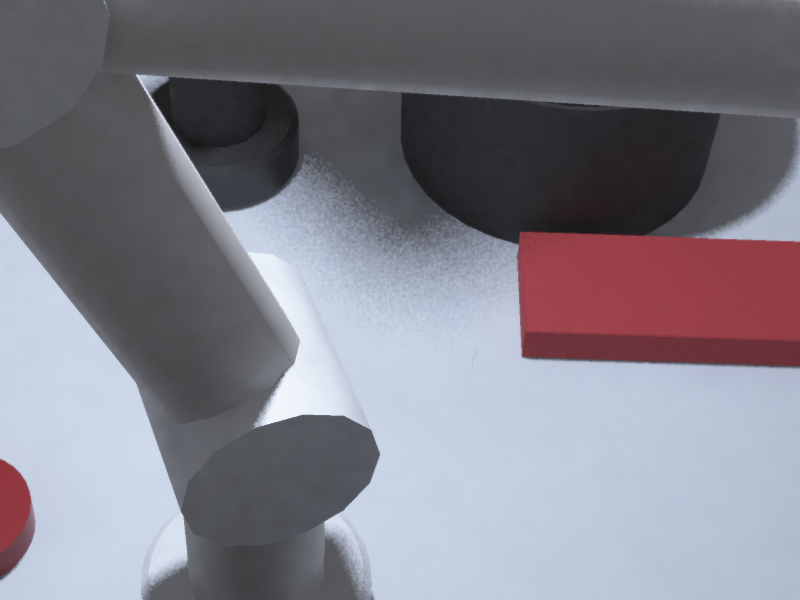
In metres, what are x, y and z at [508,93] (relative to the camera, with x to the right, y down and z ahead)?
(0.036, -0.069, 0.580)

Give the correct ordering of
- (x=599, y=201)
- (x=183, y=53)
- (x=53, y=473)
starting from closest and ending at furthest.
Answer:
(x=183, y=53), (x=53, y=473), (x=599, y=201)

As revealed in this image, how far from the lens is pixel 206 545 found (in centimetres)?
76.9

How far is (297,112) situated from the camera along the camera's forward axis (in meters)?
1.054

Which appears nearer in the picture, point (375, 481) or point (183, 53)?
point (183, 53)

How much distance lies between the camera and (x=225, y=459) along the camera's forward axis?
0.678 m

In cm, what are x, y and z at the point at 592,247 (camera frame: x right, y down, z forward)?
(11.1, -3.0, 100.0)

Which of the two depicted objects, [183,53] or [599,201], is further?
[599,201]

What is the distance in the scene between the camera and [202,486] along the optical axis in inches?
26.99

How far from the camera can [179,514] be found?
0.854m

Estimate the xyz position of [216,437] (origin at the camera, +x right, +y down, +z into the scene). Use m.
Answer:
(-0.072, 0.054, 0.675)

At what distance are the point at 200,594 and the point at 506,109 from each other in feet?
1.053

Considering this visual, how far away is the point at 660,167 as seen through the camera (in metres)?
0.996

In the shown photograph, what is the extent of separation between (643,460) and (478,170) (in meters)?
0.196

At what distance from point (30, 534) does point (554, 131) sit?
0.355 metres

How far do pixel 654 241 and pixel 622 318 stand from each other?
0.064 metres

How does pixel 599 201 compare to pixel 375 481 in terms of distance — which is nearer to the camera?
pixel 375 481

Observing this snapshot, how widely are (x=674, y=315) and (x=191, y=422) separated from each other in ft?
1.214

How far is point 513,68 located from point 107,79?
131 mm

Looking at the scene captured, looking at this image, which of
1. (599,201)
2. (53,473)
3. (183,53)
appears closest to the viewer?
(183,53)

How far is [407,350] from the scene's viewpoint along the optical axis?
0.974 m

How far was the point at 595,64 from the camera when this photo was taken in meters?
0.571

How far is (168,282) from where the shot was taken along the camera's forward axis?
61.3 cm
